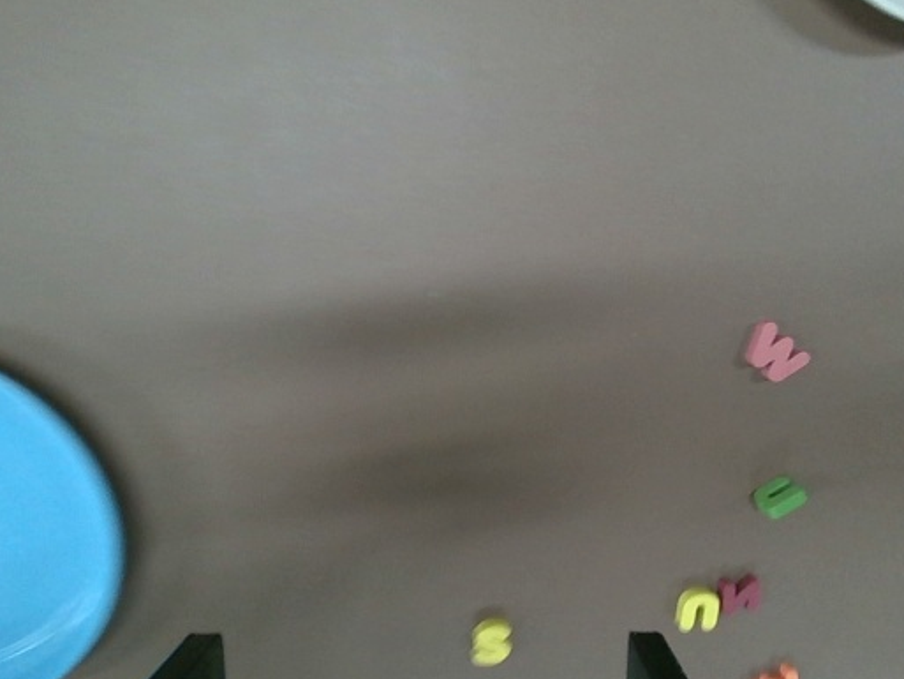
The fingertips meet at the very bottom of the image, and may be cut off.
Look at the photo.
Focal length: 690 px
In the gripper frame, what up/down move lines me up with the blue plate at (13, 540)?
2.7 centimeters down.

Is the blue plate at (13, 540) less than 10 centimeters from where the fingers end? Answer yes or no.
No.

